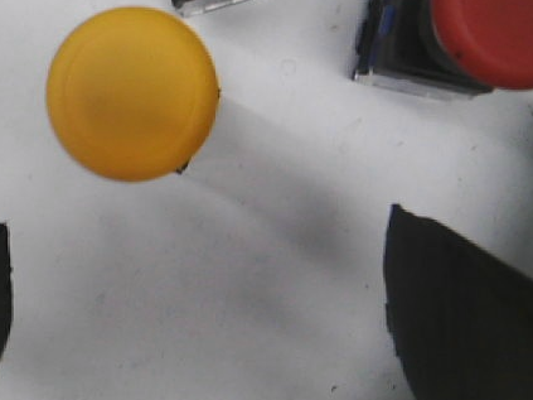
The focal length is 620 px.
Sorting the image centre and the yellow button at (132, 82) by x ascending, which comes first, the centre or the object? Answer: the object
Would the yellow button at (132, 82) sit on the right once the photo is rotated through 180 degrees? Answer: yes
